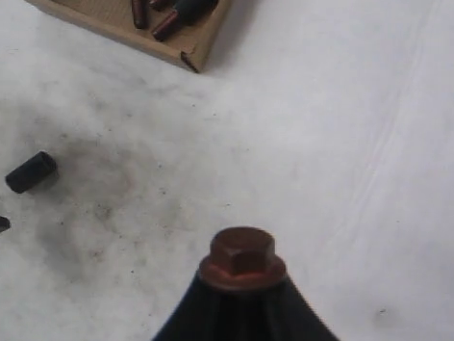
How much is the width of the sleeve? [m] 0.019
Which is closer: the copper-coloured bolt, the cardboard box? copper-coloured bolt
